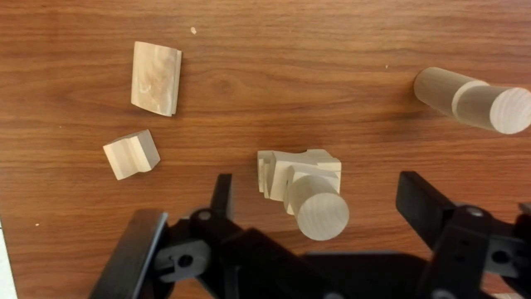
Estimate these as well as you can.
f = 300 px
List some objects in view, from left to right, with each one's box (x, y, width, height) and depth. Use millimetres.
1. wooden block: [103, 130, 57, 50], 247 mm
2. wooden block: [131, 42, 51, 74], 229 mm
3. wooden block: [257, 150, 16, 43], 257 mm
4. wooden block: [266, 151, 51, 50], 208 mm
5. wooden block: [283, 165, 57, 50], 193 mm
6. wooden cylinder: [287, 175, 62, 65], 164 mm
7. wooden cylinder: [414, 67, 74, 50], 232 mm
8. wooden cylinder: [455, 86, 76, 48], 184 mm

